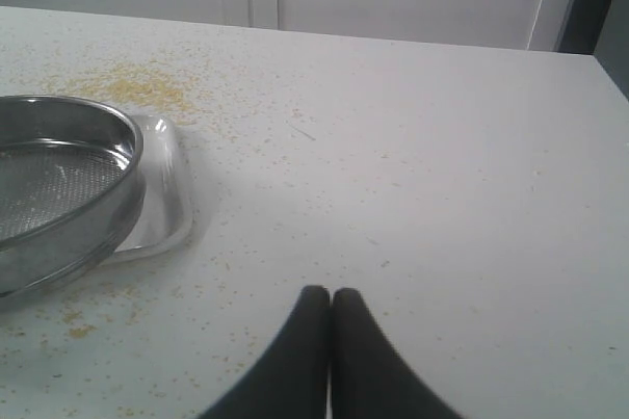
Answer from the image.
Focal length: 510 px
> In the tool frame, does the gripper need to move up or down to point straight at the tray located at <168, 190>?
down
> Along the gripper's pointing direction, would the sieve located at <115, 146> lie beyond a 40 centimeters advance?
Nope.
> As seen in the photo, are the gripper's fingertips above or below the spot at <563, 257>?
Below.
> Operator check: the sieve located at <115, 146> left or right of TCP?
left
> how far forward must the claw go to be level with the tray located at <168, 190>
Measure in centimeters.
28.2
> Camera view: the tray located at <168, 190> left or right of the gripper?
left
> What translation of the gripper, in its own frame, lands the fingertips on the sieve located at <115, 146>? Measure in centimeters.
16.6 to the left, 4.1 down, 29.3 forward
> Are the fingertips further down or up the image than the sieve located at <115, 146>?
Down.
